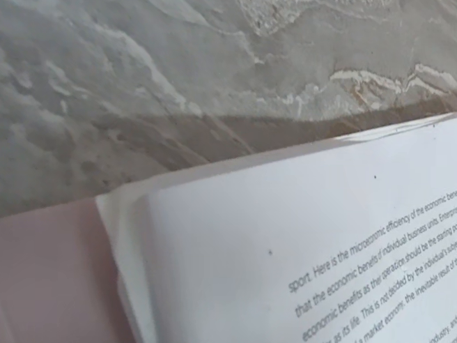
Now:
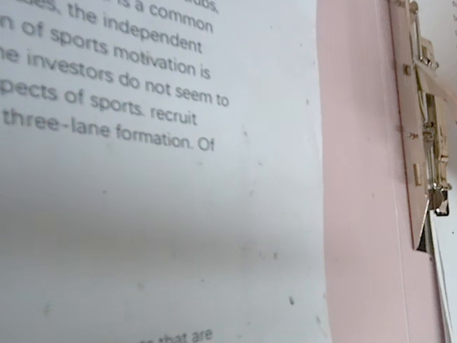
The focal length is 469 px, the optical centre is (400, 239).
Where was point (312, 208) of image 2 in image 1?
out of view
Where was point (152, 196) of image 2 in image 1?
out of view
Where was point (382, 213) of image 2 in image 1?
out of view
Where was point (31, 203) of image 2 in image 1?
out of view
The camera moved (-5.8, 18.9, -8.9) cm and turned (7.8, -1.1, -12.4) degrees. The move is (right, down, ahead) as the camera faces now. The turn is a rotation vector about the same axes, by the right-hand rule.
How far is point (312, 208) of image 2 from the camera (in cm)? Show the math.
Match in image 1: out of view, so can't triangulate
Depth by eye ~ 13.9 cm
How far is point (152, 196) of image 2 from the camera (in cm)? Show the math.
Match in image 1: out of view, so can't triangulate
Depth by eye ~ 10.4 cm
